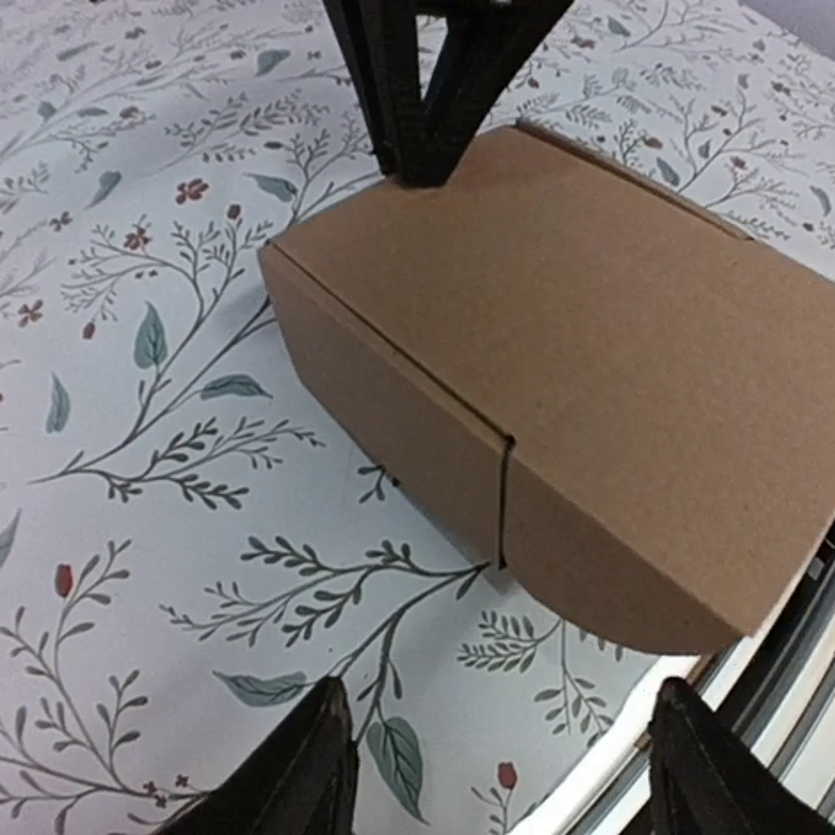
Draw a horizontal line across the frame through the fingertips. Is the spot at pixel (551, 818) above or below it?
below
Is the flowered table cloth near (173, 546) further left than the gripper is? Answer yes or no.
yes
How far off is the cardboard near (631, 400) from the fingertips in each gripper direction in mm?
right by 27 millimetres, up by 34 millimetres, forward by 52 millimetres
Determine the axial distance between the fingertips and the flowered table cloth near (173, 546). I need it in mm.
75 millimetres
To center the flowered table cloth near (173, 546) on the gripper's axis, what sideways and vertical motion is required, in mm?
left by 107 millimetres, down by 30 millimetres
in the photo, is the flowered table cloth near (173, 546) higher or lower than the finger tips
higher
